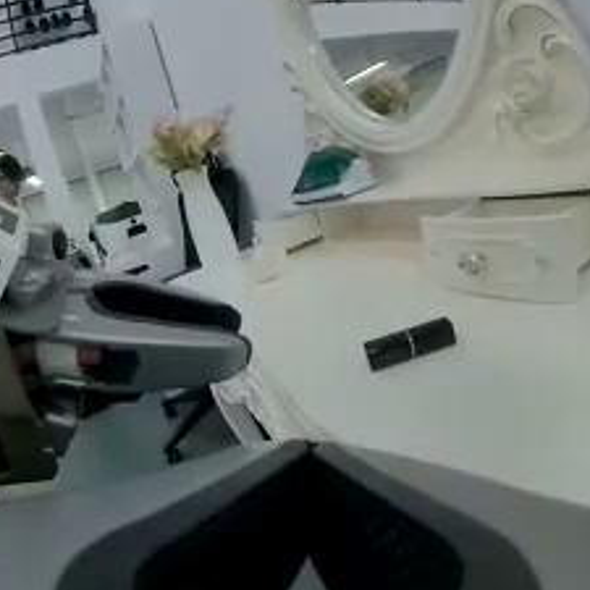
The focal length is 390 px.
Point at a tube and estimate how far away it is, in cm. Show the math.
Position in the image: (407, 347)
Edge pixels: (366, 359), (453, 330)
Apparent size = √((453 - 366)² + (359 - 330)²) = 92 px
True size ≈ 7.4 cm
Depth = focal length · true size / apparent size = 390 · 7.4 / 92 = 31.4 cm
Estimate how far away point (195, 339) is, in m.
0.200
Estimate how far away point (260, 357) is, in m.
0.401
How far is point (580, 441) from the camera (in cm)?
17.2
